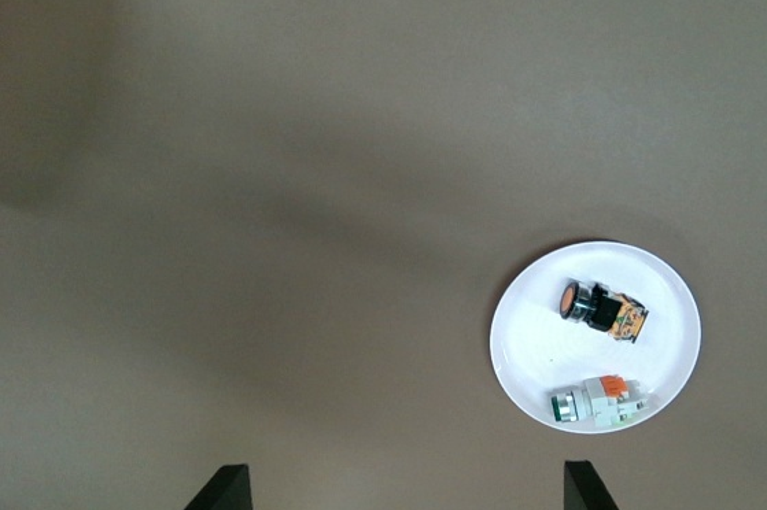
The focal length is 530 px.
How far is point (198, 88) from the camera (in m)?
0.455
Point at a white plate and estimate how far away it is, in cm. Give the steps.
Location: (544, 353)
Edges: (490, 337), (700, 337)
Span in the image = 700 - 490 = 210 px
Actual span ≈ 18.5 cm
Distance = focal length × actual span / span in the image = 530 × 18.5 / 210 = 46.7 cm
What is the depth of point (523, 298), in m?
0.478
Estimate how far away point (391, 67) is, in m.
0.438
